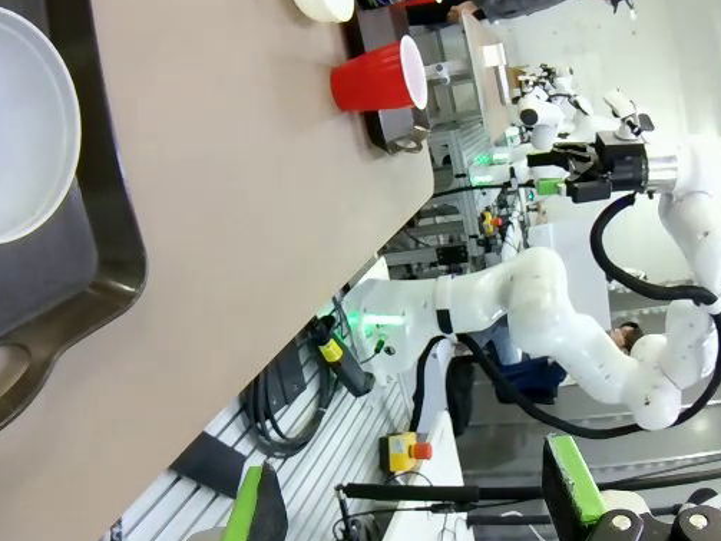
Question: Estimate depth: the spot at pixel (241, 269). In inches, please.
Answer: Maybe 18.9 inches.

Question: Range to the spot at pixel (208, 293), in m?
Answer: The camera is 0.432 metres from the spot at pixel (208, 293).

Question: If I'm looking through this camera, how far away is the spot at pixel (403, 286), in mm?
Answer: The spot at pixel (403, 286) sits about 1092 millimetres away.

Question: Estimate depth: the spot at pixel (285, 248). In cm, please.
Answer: Approximately 55.8 centimetres.

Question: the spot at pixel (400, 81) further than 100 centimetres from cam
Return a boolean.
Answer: False

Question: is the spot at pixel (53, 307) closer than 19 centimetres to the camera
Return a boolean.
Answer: False

